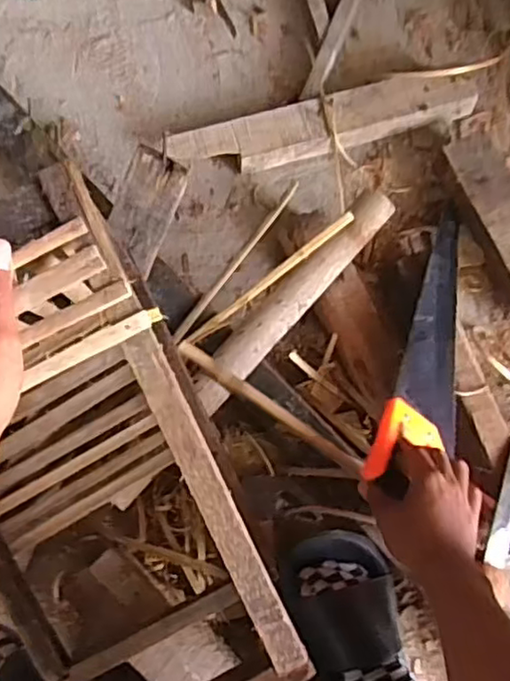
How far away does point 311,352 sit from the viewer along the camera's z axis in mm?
804

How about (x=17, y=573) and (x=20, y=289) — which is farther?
(x=17, y=573)

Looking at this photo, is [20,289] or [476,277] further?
[476,277]

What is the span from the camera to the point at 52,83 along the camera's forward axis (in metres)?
0.911

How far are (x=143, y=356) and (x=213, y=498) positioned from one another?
0.337 feet

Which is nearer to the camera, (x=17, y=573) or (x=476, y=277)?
(x=17, y=573)

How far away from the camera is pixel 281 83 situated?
37.20 inches

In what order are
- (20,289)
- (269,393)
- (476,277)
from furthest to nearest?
(476,277)
(269,393)
(20,289)

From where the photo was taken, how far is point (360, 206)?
0.785 meters

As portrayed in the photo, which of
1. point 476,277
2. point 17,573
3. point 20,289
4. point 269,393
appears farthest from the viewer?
point 476,277

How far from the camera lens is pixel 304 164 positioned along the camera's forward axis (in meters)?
0.906

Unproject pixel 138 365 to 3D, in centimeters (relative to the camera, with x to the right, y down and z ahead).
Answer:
(-7.7, 1.9, 41.4)

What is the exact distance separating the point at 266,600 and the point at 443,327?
46.6 cm

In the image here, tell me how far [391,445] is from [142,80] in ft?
1.977

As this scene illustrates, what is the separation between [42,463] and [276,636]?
0.371m

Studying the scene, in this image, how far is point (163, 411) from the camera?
0.413 metres

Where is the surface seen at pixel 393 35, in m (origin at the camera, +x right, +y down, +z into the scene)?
(0.181, -0.403, 0.973)

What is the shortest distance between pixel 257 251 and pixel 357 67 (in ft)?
1.017

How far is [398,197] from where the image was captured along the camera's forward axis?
89.2cm

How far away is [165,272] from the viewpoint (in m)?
0.764

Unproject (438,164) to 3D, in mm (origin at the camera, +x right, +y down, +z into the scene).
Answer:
(229, -214, 893)

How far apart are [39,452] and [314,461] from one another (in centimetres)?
30.0

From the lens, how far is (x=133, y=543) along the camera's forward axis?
0.707 meters
